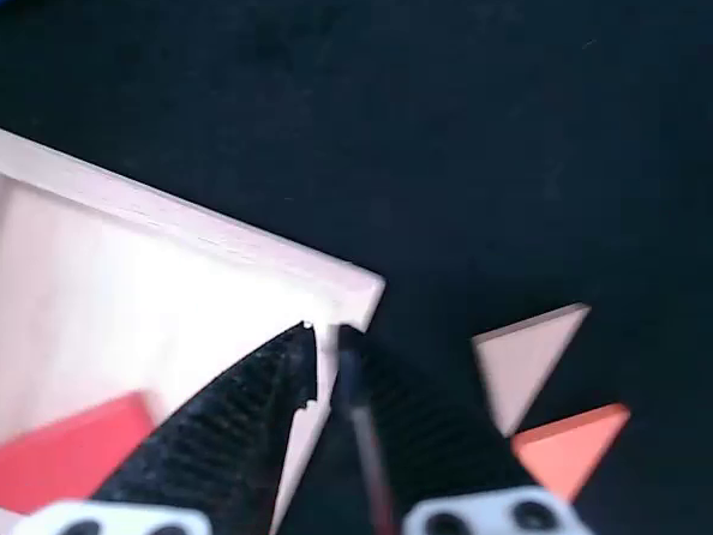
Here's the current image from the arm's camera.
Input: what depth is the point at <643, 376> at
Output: 199 mm
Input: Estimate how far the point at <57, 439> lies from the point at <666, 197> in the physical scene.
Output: 212 mm
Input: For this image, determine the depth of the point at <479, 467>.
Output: 87 mm
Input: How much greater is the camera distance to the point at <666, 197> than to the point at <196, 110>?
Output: 27 mm
